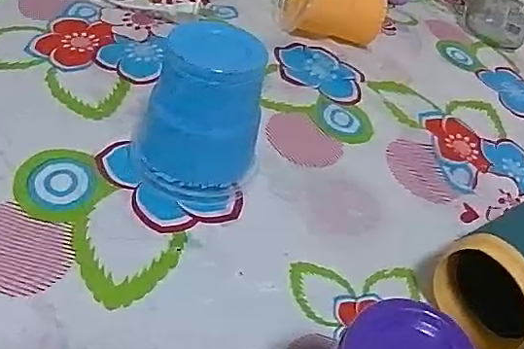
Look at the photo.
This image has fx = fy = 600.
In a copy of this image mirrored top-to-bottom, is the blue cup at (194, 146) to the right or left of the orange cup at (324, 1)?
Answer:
left
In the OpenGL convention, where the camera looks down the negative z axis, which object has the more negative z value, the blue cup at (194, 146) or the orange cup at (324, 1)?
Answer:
the orange cup
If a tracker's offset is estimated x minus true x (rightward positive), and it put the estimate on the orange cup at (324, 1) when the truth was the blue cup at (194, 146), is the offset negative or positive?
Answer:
positive
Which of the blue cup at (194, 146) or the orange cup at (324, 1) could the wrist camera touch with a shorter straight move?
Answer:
the blue cup
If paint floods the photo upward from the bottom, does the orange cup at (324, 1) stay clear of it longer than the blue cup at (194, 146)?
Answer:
yes
